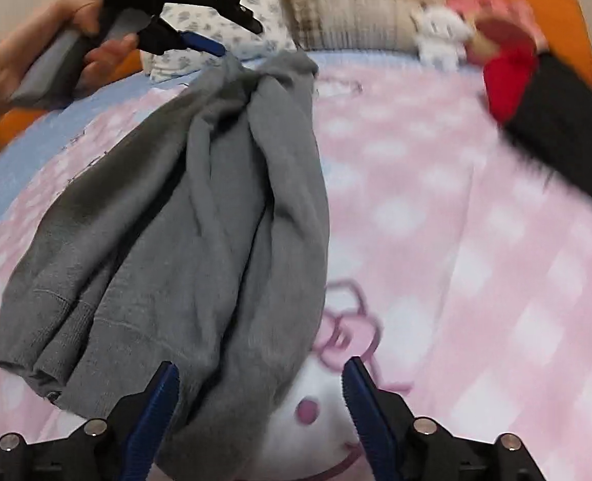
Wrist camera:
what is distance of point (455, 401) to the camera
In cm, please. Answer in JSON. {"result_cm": 14.8}
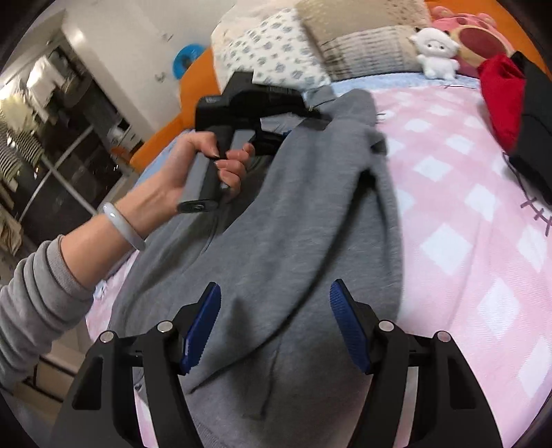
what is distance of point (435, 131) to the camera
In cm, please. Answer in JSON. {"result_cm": 20.0}
